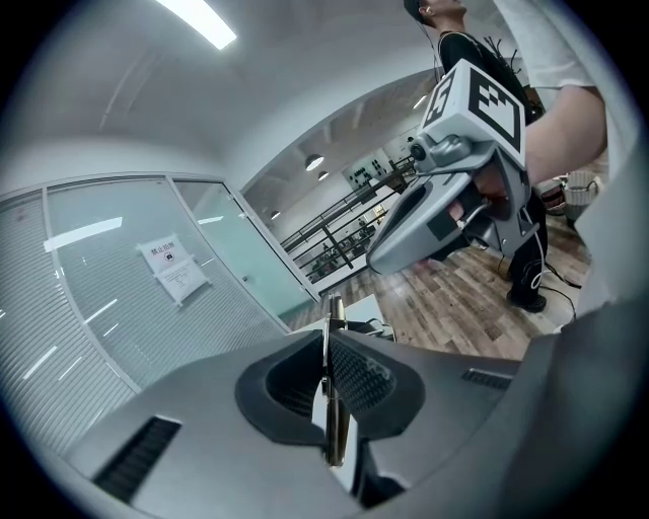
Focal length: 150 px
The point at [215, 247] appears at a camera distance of one hundred twenty-three centimetres.
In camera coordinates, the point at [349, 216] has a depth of two hundred sixty-seven centimetres.
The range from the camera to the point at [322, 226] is two hundred thirty centimetres.
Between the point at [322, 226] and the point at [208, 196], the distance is one hundred sixty-three centimetres.
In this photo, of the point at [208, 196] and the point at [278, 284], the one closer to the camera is the point at [208, 196].
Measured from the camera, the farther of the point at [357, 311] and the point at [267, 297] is the point at [267, 297].
